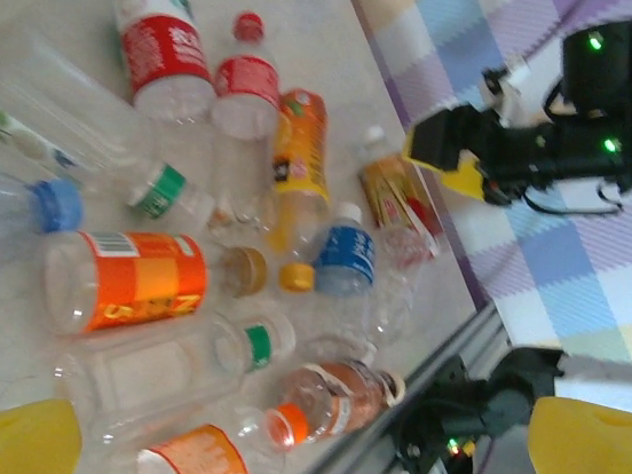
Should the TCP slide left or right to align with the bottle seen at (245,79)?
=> Left
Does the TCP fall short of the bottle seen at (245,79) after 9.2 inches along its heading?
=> Yes
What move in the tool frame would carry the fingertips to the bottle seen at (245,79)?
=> Left: 1.8 inches, up: 1.4 inches, forward: 13.8 inches
